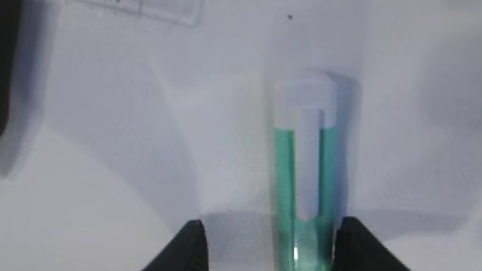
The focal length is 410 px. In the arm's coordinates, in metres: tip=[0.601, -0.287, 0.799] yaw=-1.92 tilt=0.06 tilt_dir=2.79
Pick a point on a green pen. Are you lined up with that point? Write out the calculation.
Green pen: at (305, 212)
Spot straight below the gripper: (268, 224)
Error right in the image ≈ 0.009 m
Error up in the image ≈ 0.012 m
Image right, in the arm's axes = (cos(yaw), sin(yaw)) = (cos(-1.92), sin(-1.92)) = (-0.342, -0.940)
Image up, in the arm's axes = (-sin(yaw), cos(yaw)) = (0.940, -0.342)
Move = error right × image right + error up × image up = 0.009 × (-0.342, -0.940) + 0.012 × (0.940, -0.342) = (0.008, -0.013) m
New position = tip + move = (0.601, -0.287) + (0.008, -0.013) = (0.609, -0.300) m
Distance to move = √(0.008² + (-0.013)²) = 0.015 m
Lined up (within 0.02 m)? 0.015 < 0.02, so yes
